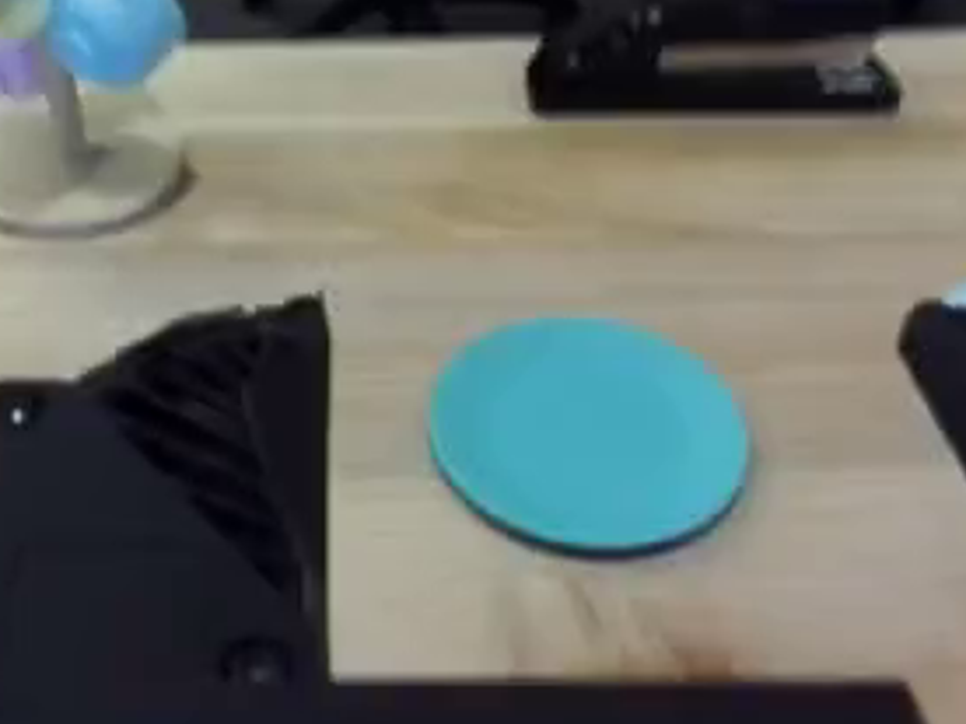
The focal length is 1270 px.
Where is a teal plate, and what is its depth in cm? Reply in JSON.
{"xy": [589, 431], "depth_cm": 46.7}
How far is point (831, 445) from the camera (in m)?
0.466
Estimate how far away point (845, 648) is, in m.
0.400
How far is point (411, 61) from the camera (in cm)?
68.7
